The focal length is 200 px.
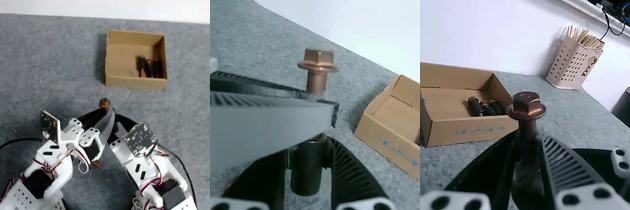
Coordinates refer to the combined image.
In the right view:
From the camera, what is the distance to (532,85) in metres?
0.589

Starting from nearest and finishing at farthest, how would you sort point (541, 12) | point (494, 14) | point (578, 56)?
point (494, 14), point (541, 12), point (578, 56)

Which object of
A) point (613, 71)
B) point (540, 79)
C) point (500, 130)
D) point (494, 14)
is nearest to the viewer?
point (500, 130)

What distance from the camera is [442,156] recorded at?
0.883 feet

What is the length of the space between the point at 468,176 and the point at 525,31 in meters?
0.492

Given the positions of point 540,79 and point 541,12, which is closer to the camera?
point 541,12

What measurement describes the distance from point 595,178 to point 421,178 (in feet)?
0.723

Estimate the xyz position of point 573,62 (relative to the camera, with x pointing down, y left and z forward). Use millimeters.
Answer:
(-128, -144, 588)

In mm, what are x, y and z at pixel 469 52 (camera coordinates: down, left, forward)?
(-127, 133, 482)

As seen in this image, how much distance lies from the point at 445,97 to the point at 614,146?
40.2 centimetres

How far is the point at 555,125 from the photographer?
1.492ft

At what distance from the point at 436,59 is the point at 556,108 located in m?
0.312

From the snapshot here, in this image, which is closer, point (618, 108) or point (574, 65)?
point (574, 65)

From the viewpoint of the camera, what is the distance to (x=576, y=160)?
0.313ft

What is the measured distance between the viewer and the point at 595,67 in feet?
2.553

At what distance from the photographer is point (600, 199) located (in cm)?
7.1

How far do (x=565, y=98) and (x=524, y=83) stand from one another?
0.141 meters

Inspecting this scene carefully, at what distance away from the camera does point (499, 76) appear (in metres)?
0.548

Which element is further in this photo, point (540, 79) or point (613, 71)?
point (613, 71)

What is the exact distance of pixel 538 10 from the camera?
503 millimetres

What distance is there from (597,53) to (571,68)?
0.335 feet

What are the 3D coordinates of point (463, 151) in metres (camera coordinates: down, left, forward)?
(0.067, 0.089, 0.289)

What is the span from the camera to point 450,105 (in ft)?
1.187
